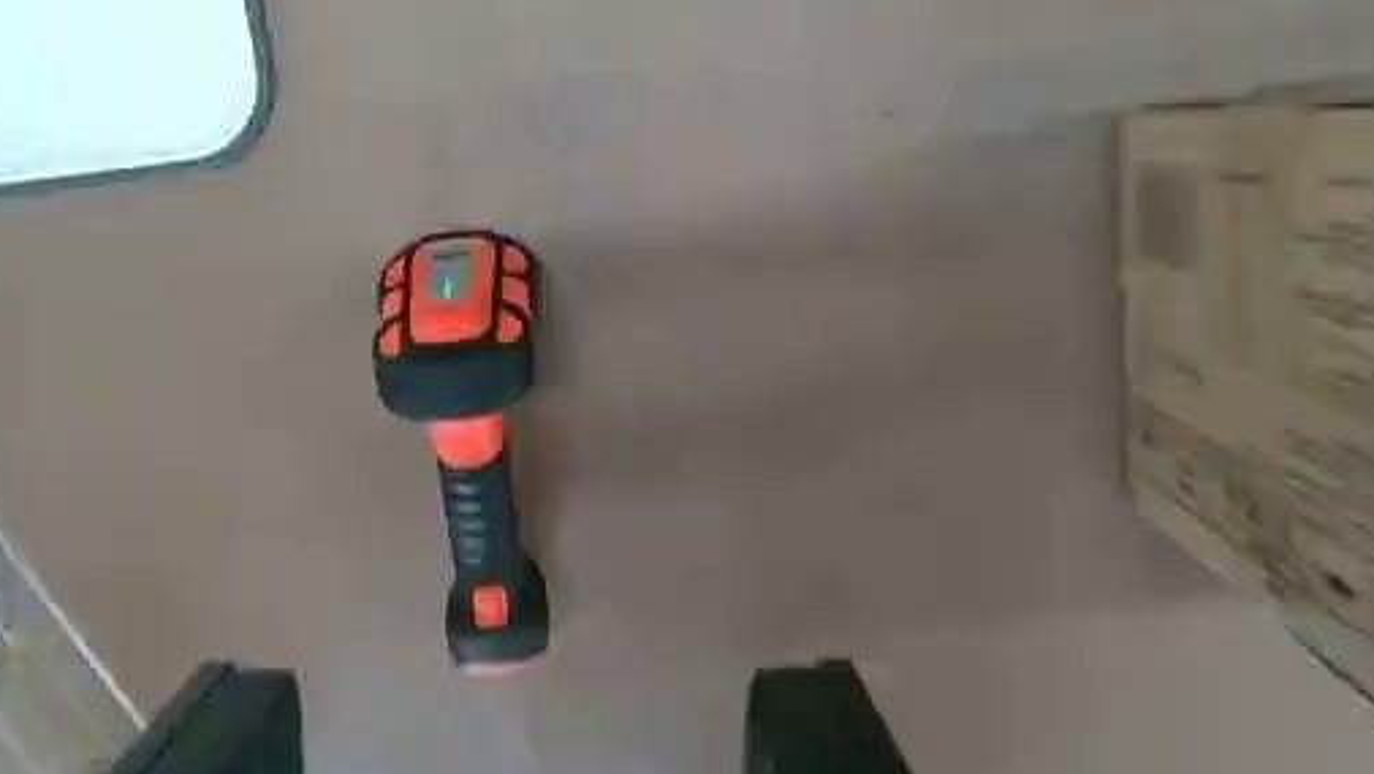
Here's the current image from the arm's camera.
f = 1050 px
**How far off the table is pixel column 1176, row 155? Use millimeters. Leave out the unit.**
54

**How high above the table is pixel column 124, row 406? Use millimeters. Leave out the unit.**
0

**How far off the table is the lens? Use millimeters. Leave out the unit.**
507

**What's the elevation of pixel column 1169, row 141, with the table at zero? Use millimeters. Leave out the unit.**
48

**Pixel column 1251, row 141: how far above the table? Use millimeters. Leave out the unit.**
109

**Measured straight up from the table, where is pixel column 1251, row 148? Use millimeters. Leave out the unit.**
109

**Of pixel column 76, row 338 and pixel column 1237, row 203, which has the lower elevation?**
pixel column 76, row 338

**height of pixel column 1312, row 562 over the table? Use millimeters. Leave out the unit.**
151

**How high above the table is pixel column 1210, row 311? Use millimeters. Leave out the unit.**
82

